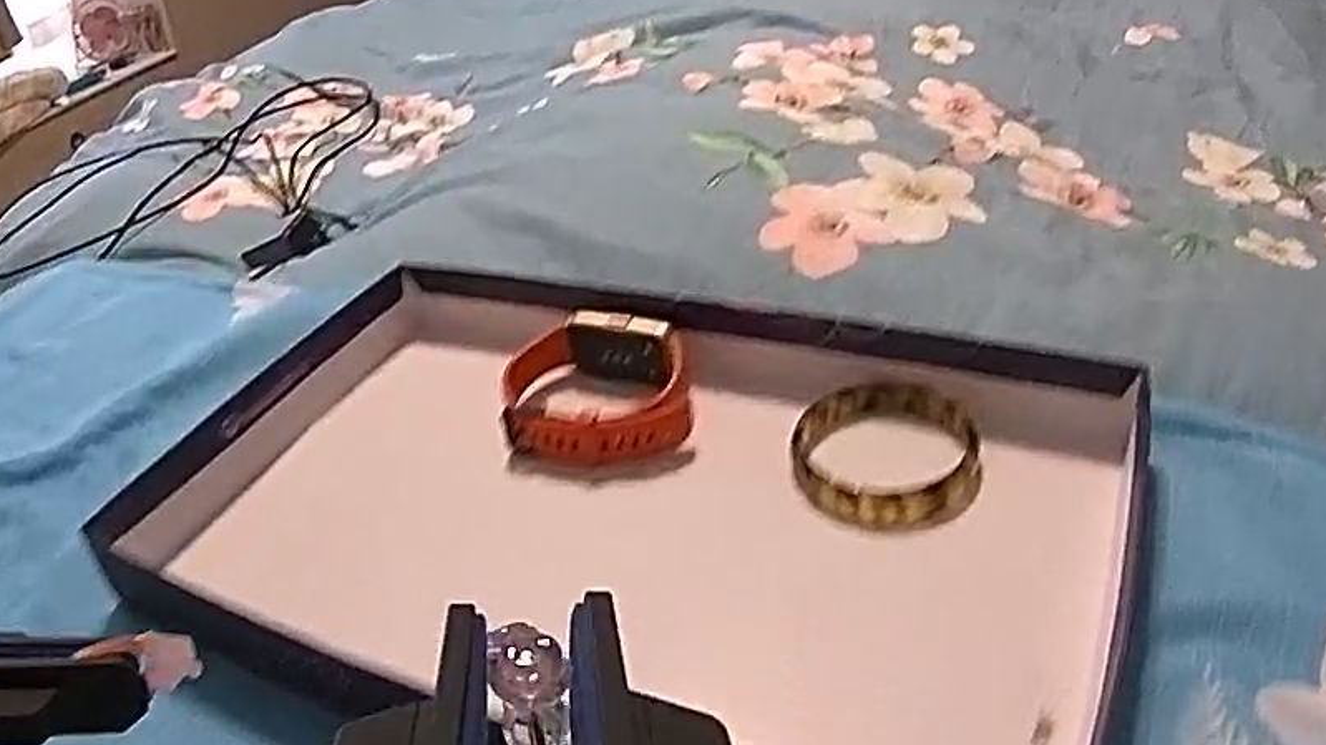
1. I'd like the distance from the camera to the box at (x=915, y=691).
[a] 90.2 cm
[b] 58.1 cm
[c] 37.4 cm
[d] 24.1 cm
[d] 24.1 cm
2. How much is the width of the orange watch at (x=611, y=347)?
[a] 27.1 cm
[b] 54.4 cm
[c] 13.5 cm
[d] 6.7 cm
[d] 6.7 cm
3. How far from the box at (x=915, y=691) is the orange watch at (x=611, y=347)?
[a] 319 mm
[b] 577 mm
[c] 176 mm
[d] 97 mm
[c] 176 mm
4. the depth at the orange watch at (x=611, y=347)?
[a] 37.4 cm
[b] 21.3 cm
[a] 37.4 cm
